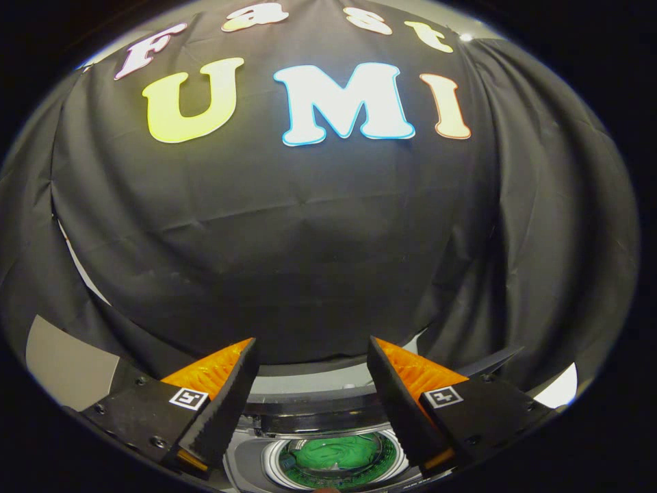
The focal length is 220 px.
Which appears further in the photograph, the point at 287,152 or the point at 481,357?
the point at 481,357

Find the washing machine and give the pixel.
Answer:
[311,414]

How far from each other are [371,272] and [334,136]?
508mm

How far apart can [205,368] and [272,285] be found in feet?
2.05

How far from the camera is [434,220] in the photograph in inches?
27.50

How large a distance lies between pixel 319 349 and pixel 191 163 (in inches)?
39.25

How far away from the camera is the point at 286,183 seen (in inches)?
22.02

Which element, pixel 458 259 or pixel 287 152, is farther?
pixel 458 259

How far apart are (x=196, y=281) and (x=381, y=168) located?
71.5 cm

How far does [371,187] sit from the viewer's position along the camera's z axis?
59.5cm

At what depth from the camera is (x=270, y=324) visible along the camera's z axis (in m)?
0.79

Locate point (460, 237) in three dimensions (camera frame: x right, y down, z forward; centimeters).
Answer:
(54.2, -4.5, 78.3)

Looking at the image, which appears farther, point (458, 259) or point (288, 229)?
point (458, 259)

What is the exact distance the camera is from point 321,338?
34.74 inches

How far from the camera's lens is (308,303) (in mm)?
761

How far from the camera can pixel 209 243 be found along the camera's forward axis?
59.4 cm

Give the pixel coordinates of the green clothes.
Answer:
(344, 451)

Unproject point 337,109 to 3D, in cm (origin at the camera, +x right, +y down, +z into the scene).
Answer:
(3.0, -41.3, 47.2)

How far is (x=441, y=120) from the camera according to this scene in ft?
1.69
